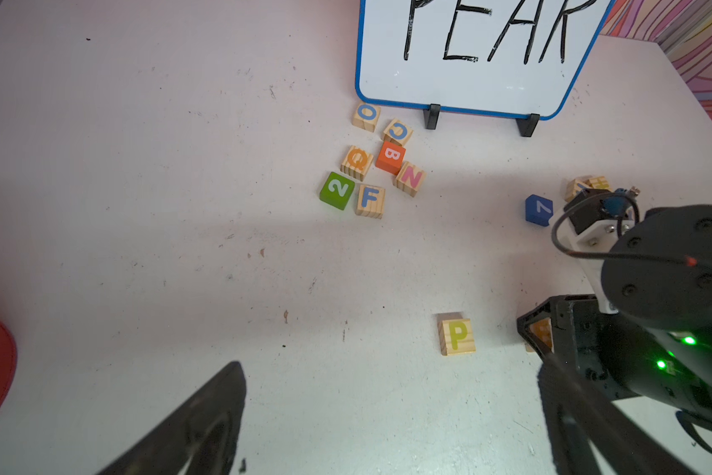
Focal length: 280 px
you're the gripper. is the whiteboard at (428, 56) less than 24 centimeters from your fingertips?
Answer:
no
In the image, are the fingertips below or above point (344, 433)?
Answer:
above
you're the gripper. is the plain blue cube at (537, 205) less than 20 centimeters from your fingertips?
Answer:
no
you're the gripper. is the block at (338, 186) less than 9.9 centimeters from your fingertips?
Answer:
no
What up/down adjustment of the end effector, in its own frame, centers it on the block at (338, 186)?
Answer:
down: 2.4 centimeters
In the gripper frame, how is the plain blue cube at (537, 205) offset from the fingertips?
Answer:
right: 19.8 centimeters, then down: 6.0 centimeters, then forward: 26.3 centimeters
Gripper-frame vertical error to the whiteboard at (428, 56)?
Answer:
up: 9.6 centimeters
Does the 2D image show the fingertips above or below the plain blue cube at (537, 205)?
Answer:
below
